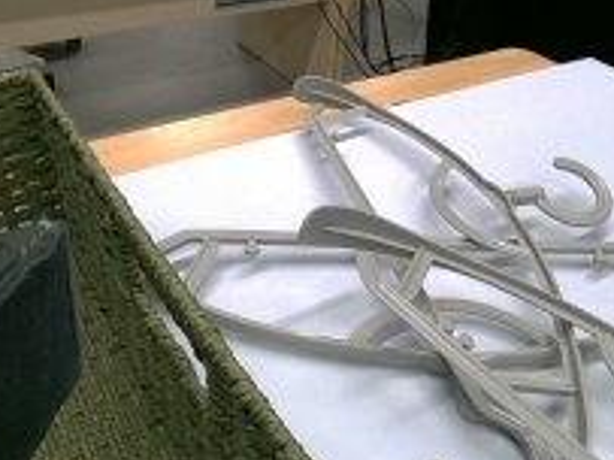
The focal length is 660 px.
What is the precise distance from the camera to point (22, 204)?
1.291 feet

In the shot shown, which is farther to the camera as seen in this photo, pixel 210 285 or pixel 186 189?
pixel 186 189

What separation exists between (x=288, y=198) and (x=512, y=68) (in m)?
0.382

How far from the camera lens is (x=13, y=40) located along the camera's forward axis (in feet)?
4.484

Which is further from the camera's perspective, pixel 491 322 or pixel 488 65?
pixel 488 65

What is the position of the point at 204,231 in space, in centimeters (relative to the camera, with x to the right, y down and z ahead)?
(-6.5, 0.1, 41.9)

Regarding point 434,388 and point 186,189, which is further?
point 186,189

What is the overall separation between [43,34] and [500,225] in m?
1.234

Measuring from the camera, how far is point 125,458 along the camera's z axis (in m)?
0.297

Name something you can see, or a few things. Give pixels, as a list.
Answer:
- hangers [449, 285]

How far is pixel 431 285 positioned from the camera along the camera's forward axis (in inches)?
16.31

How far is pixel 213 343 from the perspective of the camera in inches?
8.14

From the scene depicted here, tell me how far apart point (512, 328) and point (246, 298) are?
0.517ft

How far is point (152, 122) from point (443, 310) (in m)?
1.503

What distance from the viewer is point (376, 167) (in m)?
0.521

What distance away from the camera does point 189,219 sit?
452mm

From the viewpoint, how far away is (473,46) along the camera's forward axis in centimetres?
155.9

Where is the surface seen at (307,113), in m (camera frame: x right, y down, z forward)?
(0.000, -0.104, 0.581)
